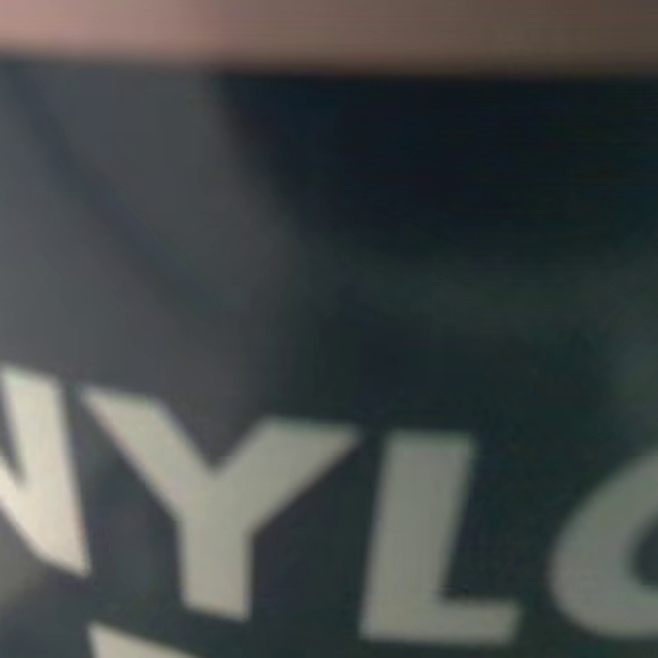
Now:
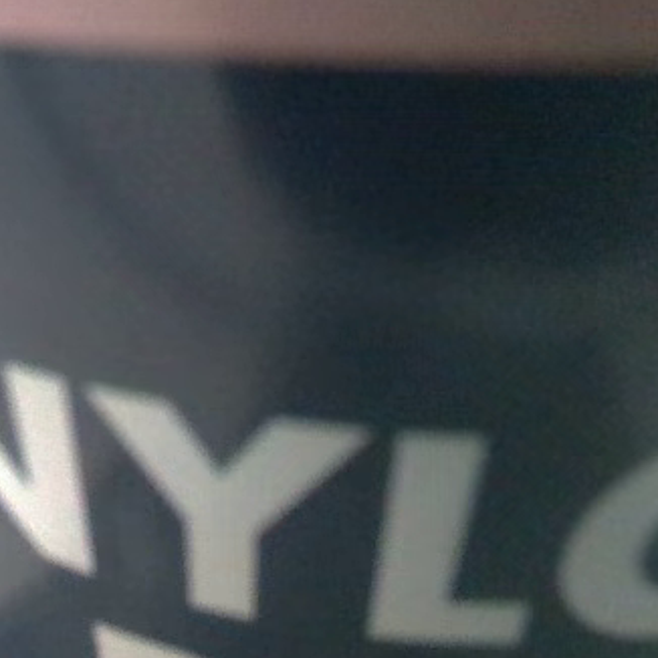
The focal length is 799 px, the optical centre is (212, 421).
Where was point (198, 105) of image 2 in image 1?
moved
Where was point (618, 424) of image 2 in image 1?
moved
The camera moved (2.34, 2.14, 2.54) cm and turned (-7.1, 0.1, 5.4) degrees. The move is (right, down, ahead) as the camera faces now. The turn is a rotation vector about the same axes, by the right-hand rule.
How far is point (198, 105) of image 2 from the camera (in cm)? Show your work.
Match in image 1: it moved, so can't triangulate
Estimated depth ≈ 4.1 cm
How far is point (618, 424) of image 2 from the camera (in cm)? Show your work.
Match in image 1: it moved, so can't triangulate
Estimated depth ≈ 4.7 cm
